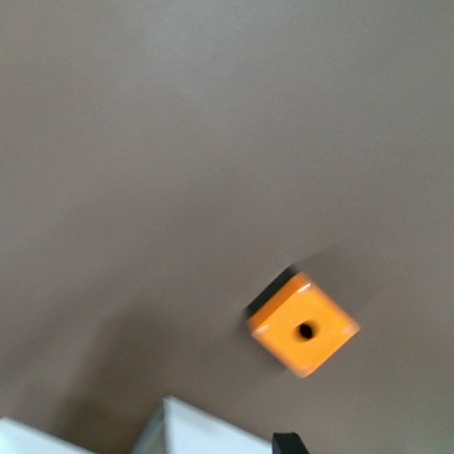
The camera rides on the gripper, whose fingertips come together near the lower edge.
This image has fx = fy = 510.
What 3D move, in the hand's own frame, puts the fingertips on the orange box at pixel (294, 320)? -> Shift 15.2 centimetres to the right, 4.0 centimetres down and 34.0 centimetres forward.
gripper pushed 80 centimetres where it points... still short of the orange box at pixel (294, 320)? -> No
